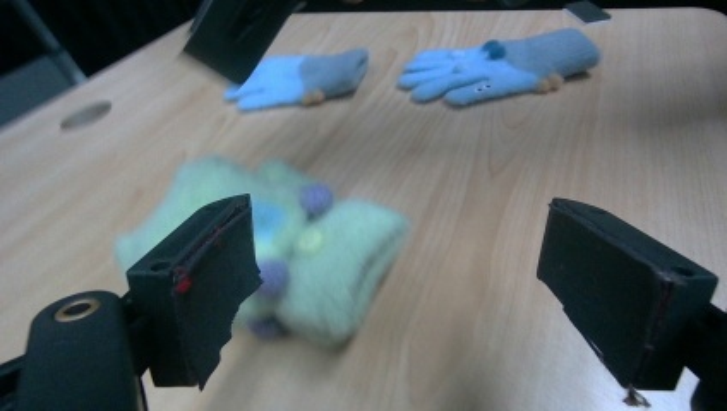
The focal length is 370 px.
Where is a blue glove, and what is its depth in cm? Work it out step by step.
Location: (474, 74)
Endpoints: (398, 85), (598, 54)
Apparent span = √((598 − 398)² + (85 − 54)²) = 202 px
Real span ≈ 14.0 cm
Depth = focal length × real span ÷ apparent span = 370 × 14.0 ÷ 202 = 25.6 cm
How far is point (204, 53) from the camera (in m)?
0.13
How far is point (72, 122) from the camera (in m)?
0.36
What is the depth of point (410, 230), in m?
0.19
